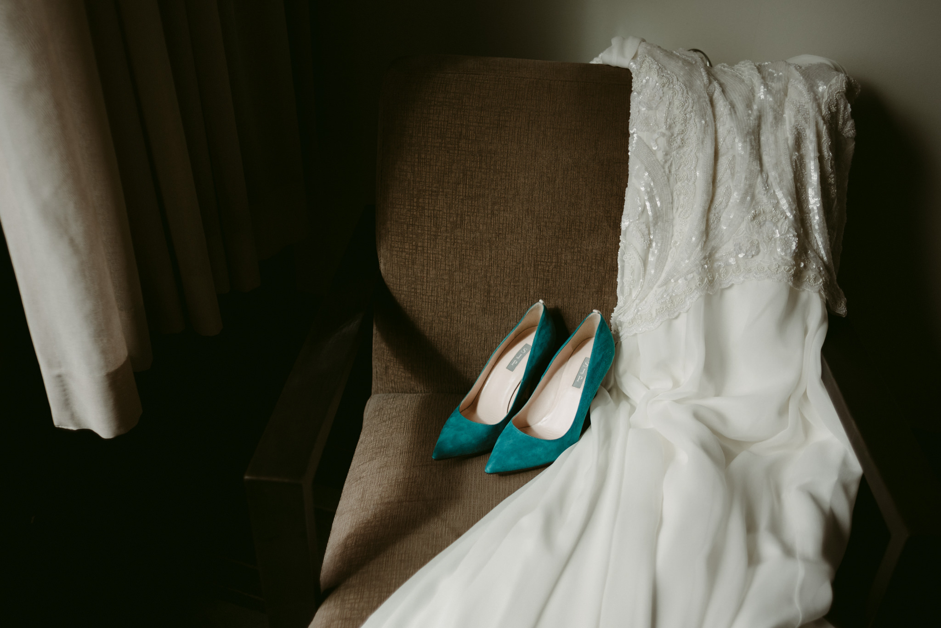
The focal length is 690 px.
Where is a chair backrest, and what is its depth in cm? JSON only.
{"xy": [491, 208], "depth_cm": 81.1}
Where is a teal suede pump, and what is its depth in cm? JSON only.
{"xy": [556, 402], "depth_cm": 85.4}
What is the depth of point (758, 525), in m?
0.630
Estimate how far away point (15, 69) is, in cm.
57.0
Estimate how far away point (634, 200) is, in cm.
77.8
